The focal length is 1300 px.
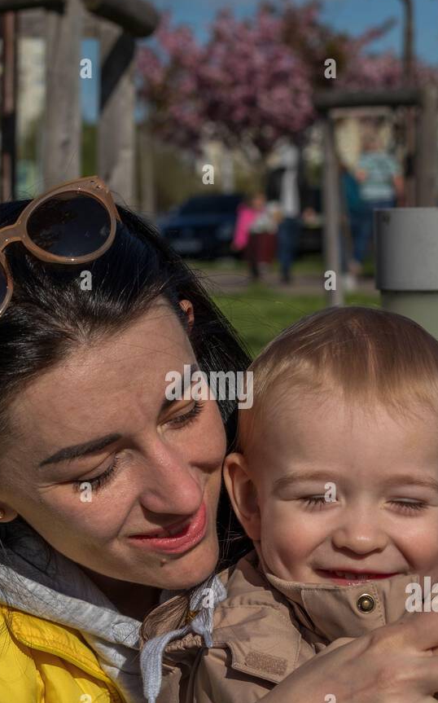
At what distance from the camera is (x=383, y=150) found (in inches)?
1356

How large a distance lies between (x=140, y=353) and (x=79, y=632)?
413mm

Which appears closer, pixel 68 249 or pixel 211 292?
pixel 68 249

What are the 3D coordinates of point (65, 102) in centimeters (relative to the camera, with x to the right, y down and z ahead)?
(-46, -74, 394)

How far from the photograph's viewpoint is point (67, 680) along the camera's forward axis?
1815mm

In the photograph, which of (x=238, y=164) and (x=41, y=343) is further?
(x=238, y=164)

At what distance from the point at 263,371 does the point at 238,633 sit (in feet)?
1.39

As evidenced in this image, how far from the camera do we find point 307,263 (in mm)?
26910

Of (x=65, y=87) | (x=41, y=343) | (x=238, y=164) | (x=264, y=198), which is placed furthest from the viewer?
(x=238, y=164)

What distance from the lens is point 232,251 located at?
27.0m

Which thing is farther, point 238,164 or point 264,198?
point 238,164

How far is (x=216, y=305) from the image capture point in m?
2.19

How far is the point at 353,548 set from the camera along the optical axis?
1771mm

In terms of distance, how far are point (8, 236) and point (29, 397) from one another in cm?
23

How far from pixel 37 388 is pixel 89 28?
2.82m

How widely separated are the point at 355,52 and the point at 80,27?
3089 centimetres

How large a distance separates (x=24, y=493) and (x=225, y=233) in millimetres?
25947

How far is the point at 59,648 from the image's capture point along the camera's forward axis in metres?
1.80

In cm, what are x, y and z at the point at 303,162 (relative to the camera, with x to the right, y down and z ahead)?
(248, -555, 3865)

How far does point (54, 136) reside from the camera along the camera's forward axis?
3.96 meters

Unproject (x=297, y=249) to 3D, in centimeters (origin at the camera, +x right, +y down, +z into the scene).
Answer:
(161, -208, 2680)

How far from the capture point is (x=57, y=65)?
3912mm

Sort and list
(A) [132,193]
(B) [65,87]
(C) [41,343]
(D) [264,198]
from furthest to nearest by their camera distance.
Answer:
1. (D) [264,198]
2. (A) [132,193]
3. (B) [65,87]
4. (C) [41,343]
